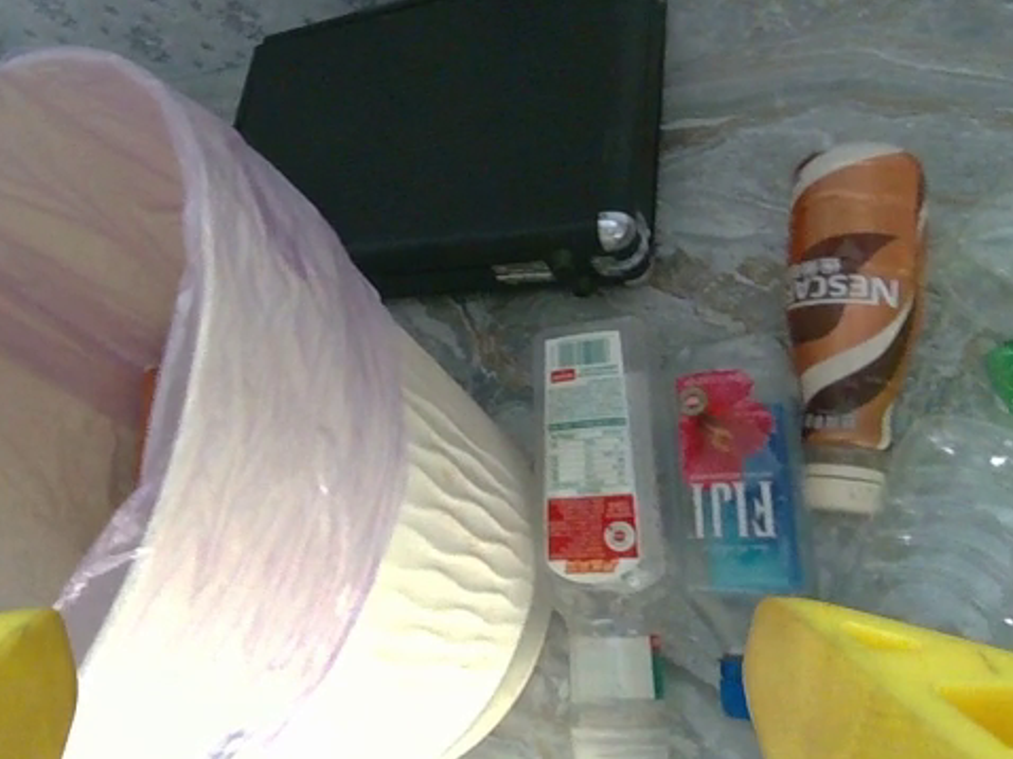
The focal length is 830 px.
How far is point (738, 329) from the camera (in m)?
0.432
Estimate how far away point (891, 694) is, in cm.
6.8
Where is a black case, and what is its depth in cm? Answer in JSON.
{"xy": [467, 128], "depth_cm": 49.1}
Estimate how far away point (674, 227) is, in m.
0.472
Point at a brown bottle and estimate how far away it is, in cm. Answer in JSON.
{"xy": [857, 223], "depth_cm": 37.1}
